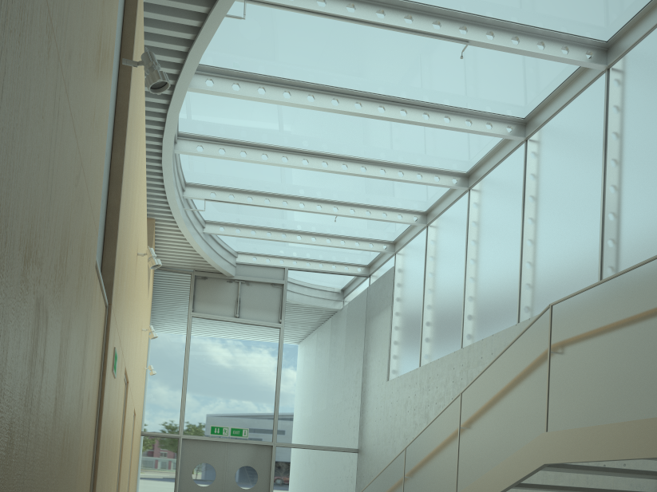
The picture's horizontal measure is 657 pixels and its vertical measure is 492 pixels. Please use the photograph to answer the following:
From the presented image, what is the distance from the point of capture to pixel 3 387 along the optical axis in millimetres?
1291

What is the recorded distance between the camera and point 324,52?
27.8ft

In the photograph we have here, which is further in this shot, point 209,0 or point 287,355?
point 287,355

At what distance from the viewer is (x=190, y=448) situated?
13.8 metres

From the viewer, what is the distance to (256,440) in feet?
46.5

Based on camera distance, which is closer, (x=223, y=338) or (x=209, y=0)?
(x=209, y=0)

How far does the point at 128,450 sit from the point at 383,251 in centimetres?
789

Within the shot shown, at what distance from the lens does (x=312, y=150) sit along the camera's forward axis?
423 inches

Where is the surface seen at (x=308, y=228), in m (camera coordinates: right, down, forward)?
(-0.38, -0.29, 13.90)

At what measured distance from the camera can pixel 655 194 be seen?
22.6 feet

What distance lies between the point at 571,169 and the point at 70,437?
7415mm

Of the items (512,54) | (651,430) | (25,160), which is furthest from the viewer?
(512,54)

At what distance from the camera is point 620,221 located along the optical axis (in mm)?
7327

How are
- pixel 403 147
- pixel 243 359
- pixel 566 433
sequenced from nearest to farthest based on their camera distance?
pixel 566 433 → pixel 403 147 → pixel 243 359

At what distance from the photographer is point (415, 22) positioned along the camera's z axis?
774 cm

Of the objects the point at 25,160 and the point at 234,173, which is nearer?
the point at 25,160

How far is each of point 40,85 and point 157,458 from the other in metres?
13.2

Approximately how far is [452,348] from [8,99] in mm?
10021

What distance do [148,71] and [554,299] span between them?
5.83 metres

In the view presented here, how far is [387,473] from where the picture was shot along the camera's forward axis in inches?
322

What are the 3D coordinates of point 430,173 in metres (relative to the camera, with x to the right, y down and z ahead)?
(1.59, -1.06, 11.28)

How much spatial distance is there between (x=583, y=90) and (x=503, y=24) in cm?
143

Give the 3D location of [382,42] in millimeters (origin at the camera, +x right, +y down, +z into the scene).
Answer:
(600, -2095, 8297)
